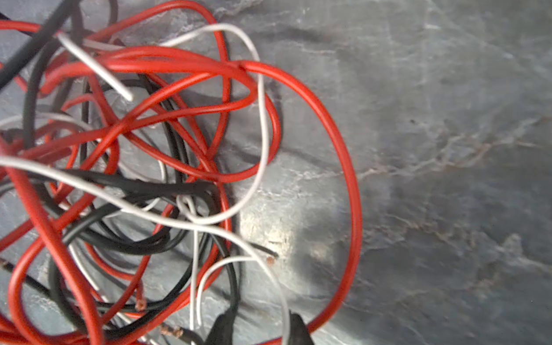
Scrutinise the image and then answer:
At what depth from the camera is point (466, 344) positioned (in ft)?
0.34

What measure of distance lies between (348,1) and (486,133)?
0.06 meters

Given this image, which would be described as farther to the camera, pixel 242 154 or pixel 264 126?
pixel 242 154

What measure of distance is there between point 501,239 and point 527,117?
3.4 cm

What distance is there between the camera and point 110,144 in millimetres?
97

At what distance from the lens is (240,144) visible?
0.403 feet

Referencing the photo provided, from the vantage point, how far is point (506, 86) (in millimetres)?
89

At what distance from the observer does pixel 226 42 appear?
0.12 metres

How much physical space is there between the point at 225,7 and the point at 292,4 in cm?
2.9

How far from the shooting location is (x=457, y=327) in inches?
4.05

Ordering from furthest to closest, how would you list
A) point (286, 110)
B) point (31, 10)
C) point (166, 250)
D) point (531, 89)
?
1. point (31, 10)
2. point (166, 250)
3. point (286, 110)
4. point (531, 89)

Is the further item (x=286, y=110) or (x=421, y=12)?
(x=286, y=110)

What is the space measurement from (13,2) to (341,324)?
245mm

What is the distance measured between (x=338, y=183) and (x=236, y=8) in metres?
0.08

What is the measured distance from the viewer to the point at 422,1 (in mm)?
93

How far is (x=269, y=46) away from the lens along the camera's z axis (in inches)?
4.42

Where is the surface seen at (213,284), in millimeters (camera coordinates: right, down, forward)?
(-30, 49, 138)

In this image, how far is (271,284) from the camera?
4.99 inches

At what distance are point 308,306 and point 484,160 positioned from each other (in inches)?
3.08

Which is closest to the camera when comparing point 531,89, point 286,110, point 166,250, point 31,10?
point 531,89

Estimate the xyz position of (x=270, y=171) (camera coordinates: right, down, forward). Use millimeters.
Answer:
(-2, 0, 119)

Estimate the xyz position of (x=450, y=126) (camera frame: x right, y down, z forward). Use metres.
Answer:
(0.054, -0.013, 0.095)
